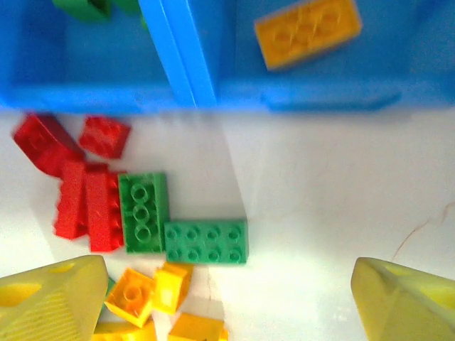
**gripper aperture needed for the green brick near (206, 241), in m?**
0.033

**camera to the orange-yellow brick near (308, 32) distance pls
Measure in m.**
0.186

